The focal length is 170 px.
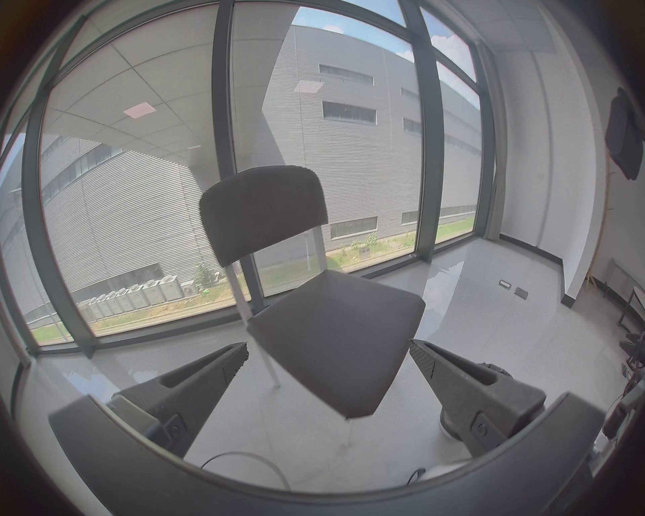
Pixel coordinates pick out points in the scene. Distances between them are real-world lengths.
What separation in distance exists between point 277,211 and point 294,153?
55.7 centimetres

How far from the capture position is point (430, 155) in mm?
1113

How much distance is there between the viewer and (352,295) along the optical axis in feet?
1.655

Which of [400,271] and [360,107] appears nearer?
[360,107]

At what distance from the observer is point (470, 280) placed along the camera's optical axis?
1.170 m

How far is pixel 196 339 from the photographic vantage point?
2.602 feet

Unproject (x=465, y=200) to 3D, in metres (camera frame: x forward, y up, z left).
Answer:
(1.633, 0.680, -1.693)

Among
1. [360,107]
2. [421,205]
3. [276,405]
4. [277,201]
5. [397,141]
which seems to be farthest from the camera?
[421,205]

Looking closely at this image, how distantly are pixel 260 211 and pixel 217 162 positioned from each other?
0.456 metres

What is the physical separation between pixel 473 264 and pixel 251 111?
2.130 m

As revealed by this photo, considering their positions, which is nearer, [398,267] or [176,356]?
[176,356]

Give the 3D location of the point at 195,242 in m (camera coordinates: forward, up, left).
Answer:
(0.736, 0.080, 0.621)

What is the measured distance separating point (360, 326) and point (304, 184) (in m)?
0.421

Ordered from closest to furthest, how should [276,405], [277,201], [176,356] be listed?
[277,201], [276,405], [176,356]

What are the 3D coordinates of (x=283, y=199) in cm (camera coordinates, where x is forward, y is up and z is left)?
(45.1, 15.8, 10.2)

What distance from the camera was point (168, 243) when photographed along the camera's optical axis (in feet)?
2.212

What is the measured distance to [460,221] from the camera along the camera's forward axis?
5.678ft

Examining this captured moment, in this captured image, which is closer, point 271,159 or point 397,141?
point 271,159

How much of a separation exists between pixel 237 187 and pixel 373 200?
0.977 metres

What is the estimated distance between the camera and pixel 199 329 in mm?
836

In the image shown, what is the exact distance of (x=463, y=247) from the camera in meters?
1.757

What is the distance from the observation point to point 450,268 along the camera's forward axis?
1.370m

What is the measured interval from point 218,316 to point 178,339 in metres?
0.295
